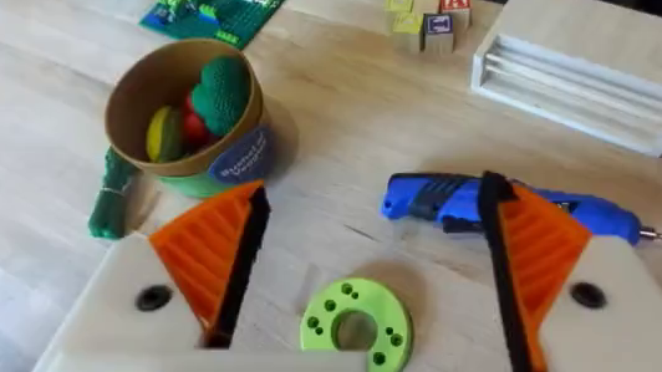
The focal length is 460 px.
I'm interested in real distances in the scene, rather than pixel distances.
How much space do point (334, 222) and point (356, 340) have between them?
4.66 inches

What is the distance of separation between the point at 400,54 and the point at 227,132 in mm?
242

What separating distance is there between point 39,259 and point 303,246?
0.928 feet

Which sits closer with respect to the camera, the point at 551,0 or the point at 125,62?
the point at 551,0

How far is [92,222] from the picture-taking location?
1.561 ft

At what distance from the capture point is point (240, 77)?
42.3 cm

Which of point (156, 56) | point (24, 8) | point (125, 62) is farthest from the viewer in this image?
point (24, 8)

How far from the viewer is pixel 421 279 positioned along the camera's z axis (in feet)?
1.340

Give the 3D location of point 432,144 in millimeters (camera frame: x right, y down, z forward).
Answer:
(108, -44, 477)

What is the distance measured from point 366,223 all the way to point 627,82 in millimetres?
281

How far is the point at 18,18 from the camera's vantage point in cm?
74.3

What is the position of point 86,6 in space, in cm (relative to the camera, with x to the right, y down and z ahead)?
(-37.7, -27.8, 72.5)

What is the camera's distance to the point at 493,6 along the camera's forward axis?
1.823 feet

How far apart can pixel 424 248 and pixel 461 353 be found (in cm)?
9.7

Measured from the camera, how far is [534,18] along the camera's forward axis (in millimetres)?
465

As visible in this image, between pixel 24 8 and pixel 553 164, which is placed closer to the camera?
pixel 553 164

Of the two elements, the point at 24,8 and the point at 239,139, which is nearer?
the point at 239,139

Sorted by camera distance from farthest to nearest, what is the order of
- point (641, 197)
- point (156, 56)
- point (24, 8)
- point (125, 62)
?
point (24, 8)
point (125, 62)
point (156, 56)
point (641, 197)

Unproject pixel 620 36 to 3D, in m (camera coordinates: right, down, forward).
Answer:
(0.287, -0.148, 0.433)

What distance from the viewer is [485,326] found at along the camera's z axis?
1.241 feet

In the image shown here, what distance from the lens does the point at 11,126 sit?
2.017 feet

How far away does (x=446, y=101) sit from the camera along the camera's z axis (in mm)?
501

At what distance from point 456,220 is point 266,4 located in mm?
417
